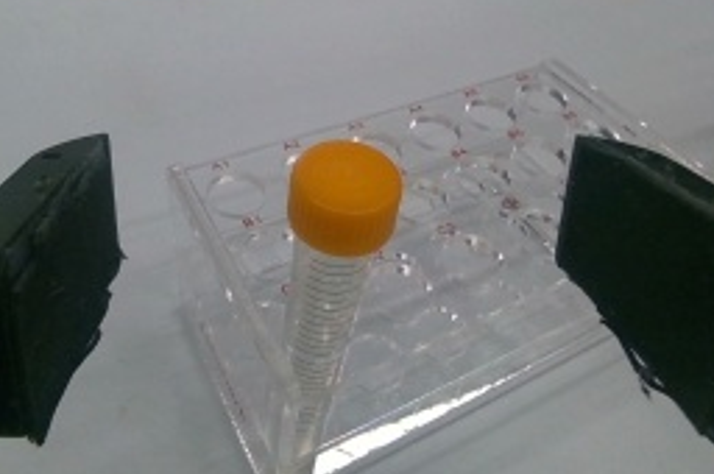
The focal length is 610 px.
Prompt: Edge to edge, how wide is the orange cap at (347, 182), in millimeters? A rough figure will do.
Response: approx. 19 mm

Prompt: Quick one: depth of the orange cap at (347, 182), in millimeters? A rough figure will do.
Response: approx. 110 mm

